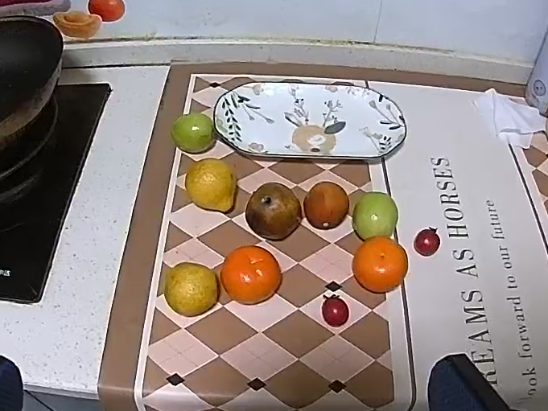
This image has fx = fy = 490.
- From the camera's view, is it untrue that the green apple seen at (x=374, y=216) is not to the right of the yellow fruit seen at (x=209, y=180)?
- yes
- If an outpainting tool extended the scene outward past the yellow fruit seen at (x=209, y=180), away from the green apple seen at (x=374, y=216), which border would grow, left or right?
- left
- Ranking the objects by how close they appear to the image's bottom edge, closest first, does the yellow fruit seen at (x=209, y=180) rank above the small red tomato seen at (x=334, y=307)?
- no
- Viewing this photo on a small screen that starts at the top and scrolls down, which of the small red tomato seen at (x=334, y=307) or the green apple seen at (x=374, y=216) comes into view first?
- the green apple
